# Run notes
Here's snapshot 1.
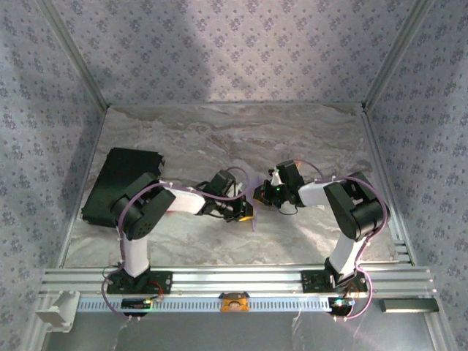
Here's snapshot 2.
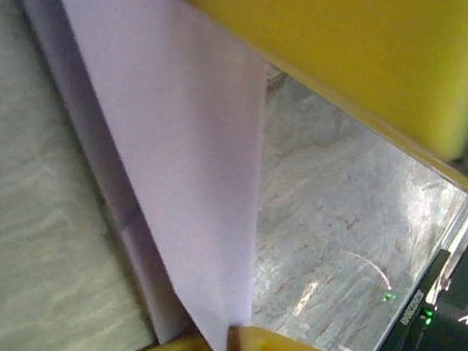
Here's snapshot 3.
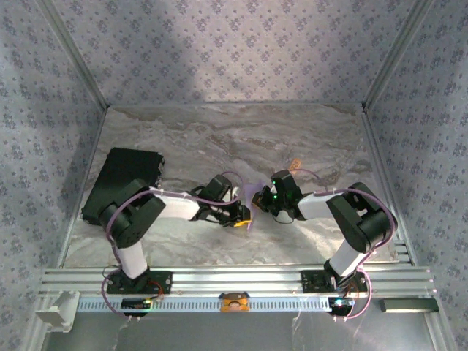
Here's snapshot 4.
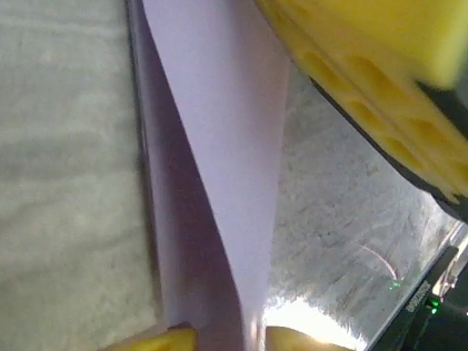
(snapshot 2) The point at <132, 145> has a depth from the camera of 6 centimeters.
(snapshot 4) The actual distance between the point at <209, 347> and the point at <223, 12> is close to 7 centimeters.
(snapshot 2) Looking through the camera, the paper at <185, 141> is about 7 centimeters away.
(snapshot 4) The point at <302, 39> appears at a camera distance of 8 centimeters.
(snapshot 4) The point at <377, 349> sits 30 centimeters from the camera.
